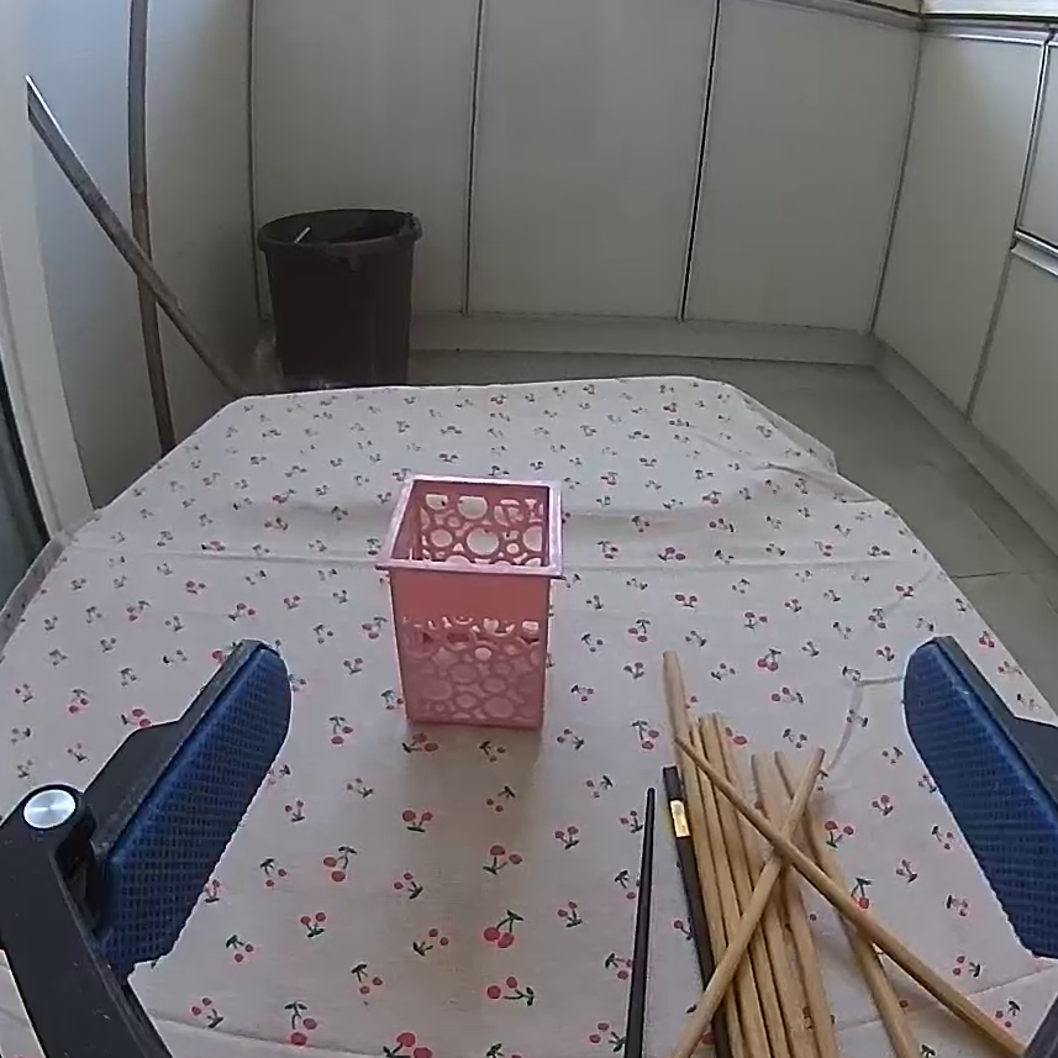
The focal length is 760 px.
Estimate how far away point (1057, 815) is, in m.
0.067
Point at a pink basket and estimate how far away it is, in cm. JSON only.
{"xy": [494, 582], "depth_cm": 30.9}
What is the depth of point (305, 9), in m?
1.065
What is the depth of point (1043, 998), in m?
0.215
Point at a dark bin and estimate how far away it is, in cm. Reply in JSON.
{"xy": [337, 269], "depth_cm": 101.8}
